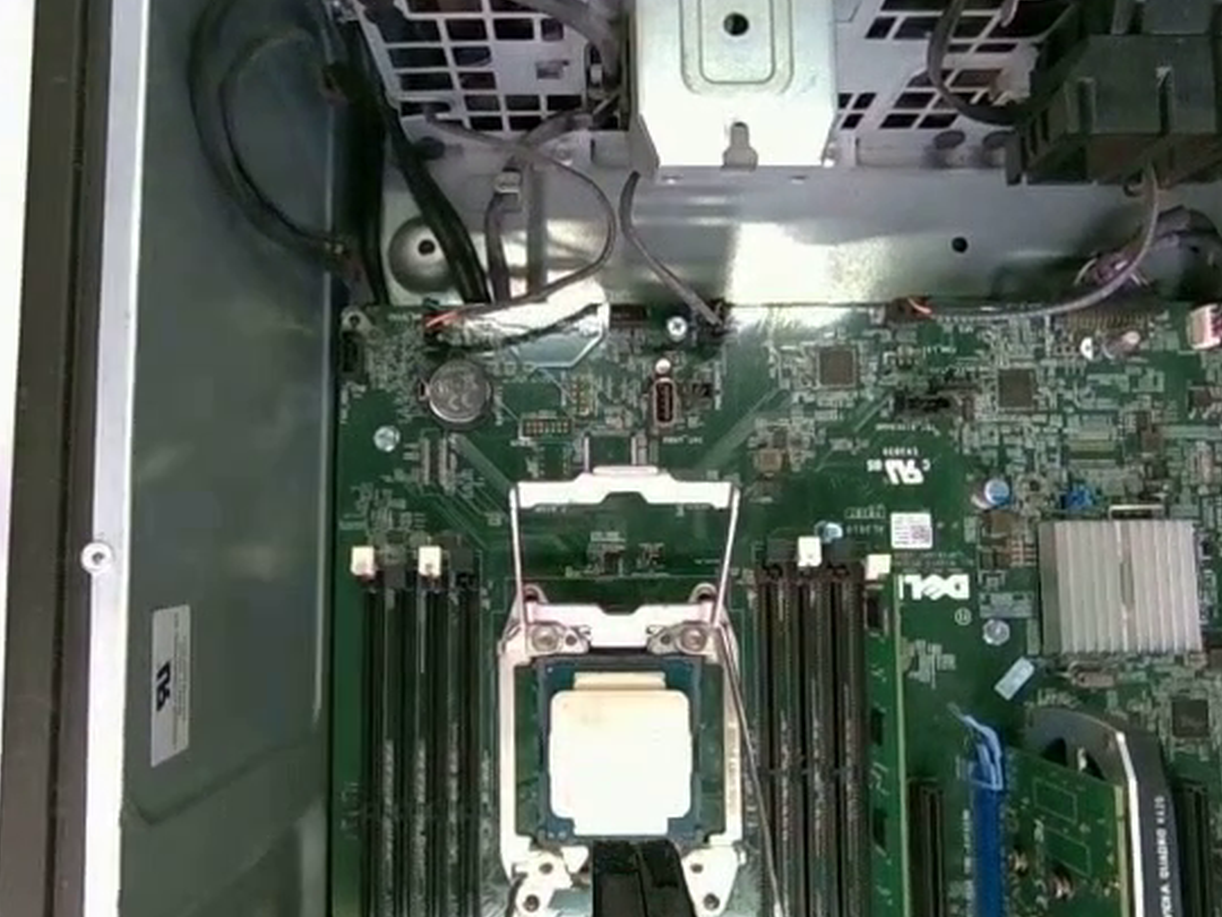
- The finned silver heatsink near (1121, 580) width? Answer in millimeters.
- 48 millimetres
